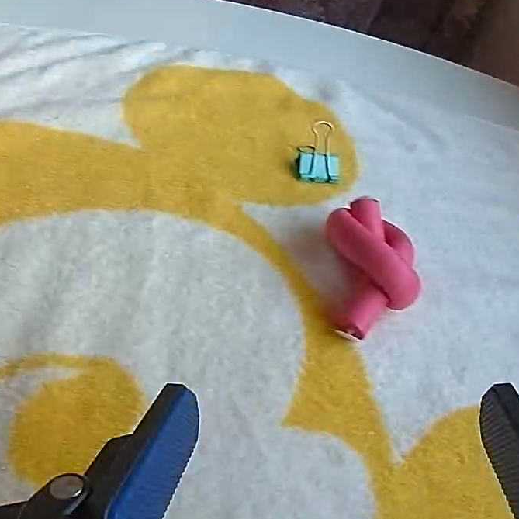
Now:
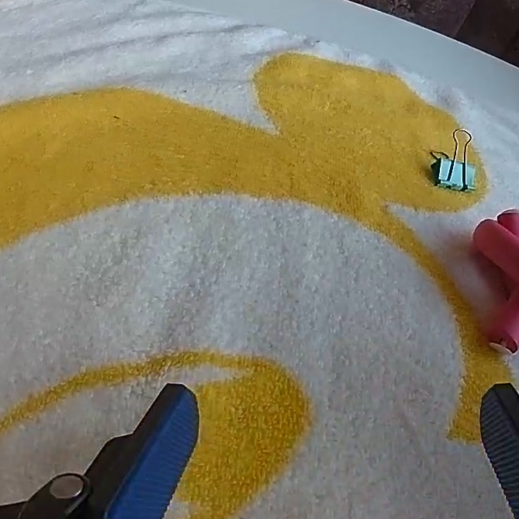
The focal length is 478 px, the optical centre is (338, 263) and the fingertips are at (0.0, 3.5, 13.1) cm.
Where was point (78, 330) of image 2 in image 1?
out of view
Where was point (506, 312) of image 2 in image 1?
[352, 299]
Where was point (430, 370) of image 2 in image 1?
[268, 360]
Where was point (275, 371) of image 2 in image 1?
[113, 368]
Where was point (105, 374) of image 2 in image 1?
out of view
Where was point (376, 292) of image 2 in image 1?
[218, 289]
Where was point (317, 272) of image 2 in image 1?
[161, 275]
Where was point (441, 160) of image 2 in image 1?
[302, 155]
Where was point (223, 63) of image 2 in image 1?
[99, 84]
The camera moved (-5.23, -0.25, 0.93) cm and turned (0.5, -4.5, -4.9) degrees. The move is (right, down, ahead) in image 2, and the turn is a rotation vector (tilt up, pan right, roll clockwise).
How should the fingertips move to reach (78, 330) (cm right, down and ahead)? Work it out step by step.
Match in image 1: out of view, so can't triangulate
Depth: about 13.8 cm
Right of the camera: about -8.4 cm
Down from the camera: about 2.2 cm
From the fingertips = (right, down, depth) - fingertips = (-8.4, 2.2, 13.8) - (0.0, 3.5, 13.1) = (-8.4, -1.3, 0.7) cm
Between the fingers? no
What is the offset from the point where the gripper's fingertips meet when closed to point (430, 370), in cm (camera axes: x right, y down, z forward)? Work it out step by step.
Match in image 1: (268, 360)
Lens distortion: small
Without the rotation = (268, 360) rotated by (-0.5, 4.5, 4.9) degrees = (298, 359)
Parallax in x = 298 - 430 = -132 px
Pixels from centre = 298 - 338 = -40 px
Depth = (focal length * move right - pixels from centre * move ahead) / parallax = (478 * (-5.23) - (-40) * 0.93) / (-132) = (-2499.94 - (-37.2)) / (-132) = -2462.74 / (-132) = 18.7 cm
Right of the camera: about 3.7 cm
Down from the camera: about 4.3 cm
From the fingertips = (right, down, depth) - fingertips = (3.7, 4.3, 18.7) - (0.0, 3.5, 13.1) = (3.7, 0.8, 5.6) cm
Between the fingers? no
